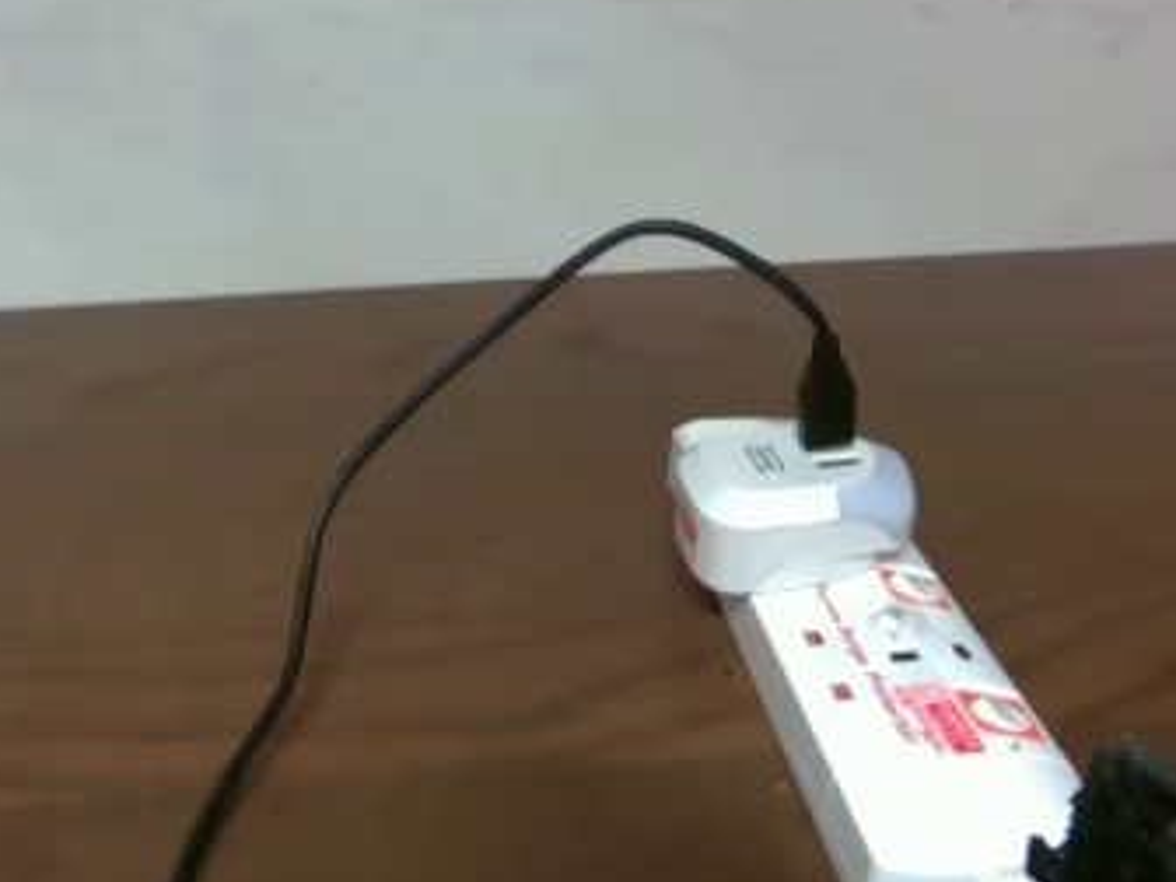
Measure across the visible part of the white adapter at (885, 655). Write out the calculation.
True size ≈ 6.5 cm
Edge pixels: (767, 712), (963, 618)
Size in the image = √((963 − 767)² + (712 − 618)²) = 217 px
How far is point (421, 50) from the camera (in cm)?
56.2
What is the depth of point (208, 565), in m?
0.413
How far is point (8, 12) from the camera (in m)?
0.538
